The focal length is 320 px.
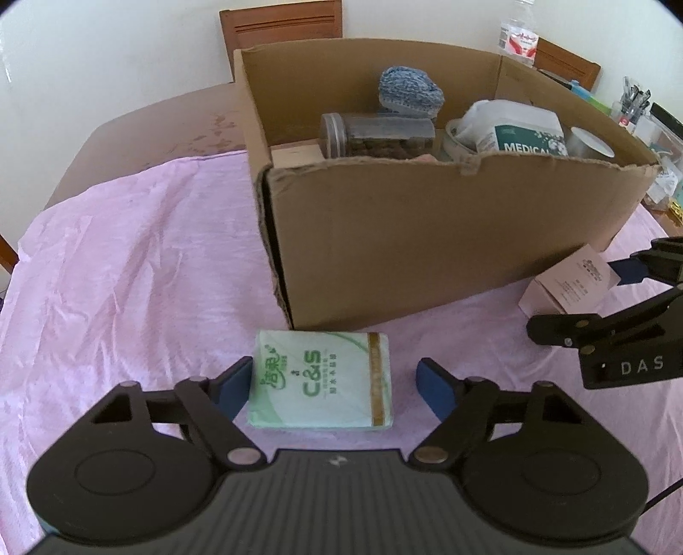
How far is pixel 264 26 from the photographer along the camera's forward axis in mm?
691

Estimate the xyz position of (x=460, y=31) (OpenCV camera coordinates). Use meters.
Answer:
(0.486, -1.006, 0.883)

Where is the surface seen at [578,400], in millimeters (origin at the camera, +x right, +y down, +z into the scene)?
(143, 68, 140)

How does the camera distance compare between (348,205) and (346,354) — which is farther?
(346,354)

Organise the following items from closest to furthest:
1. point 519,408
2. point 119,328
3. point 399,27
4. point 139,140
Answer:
point 519,408 < point 119,328 < point 139,140 < point 399,27

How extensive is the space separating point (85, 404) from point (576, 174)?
0.278 meters

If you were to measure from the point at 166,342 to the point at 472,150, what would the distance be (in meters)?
0.240

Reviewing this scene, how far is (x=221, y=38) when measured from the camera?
2.334 ft

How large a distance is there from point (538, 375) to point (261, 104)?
0.293 meters

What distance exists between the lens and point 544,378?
0.150 m

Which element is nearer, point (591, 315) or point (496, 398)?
point (496, 398)

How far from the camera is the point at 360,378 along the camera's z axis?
13.1 centimetres

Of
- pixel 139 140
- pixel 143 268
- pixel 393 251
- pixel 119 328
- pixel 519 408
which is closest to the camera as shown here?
pixel 519 408

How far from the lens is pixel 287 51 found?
208mm

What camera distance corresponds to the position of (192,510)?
0.132ft

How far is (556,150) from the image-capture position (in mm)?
153

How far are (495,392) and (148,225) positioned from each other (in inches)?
9.86

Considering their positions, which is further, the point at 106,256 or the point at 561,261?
the point at 106,256

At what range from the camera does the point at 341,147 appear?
217 millimetres

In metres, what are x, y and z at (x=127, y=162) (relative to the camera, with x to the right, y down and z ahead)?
(-0.248, -0.146, 0.295)

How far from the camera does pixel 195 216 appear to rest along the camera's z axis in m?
0.223

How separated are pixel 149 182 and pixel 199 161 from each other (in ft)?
0.175

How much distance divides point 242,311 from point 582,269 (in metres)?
0.213
